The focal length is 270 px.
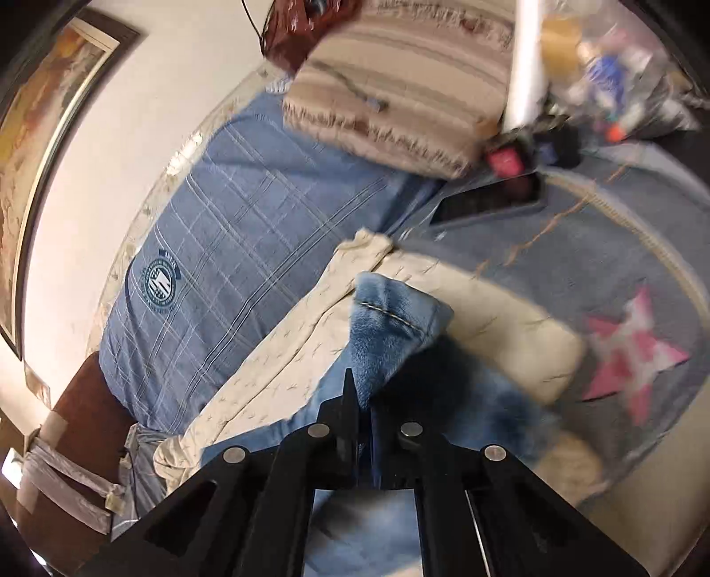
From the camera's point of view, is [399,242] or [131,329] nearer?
[399,242]

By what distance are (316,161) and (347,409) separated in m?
0.45

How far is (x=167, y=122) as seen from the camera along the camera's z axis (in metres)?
0.61

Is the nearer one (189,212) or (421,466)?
(421,466)

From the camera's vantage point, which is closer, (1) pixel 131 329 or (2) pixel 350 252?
(2) pixel 350 252

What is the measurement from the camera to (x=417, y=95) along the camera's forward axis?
280mm

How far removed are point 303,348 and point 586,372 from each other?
1.048 ft

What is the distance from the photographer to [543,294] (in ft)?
0.56

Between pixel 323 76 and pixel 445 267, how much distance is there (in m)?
0.33

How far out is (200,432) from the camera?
47.5 cm

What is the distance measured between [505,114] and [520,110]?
0.03 meters

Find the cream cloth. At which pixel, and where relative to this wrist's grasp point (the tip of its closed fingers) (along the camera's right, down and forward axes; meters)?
[501, 328], offset (0.102, -0.017, 0.049)

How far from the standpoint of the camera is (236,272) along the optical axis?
497mm

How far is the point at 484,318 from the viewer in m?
0.19

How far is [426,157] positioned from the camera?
0.33 meters

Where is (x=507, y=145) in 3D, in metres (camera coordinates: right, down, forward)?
(0.179, -0.189, 0.256)

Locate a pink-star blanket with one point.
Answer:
(629, 355)

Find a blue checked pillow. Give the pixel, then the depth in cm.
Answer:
(231, 266), 49.5 cm

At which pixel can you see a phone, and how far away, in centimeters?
(488, 202), 28.1 centimeters

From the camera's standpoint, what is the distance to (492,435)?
12.8 cm

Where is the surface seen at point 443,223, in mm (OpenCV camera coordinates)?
(105, -97, 318)

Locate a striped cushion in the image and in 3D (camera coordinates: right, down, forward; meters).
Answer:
(399, 97), at (0.054, -0.271, 0.288)
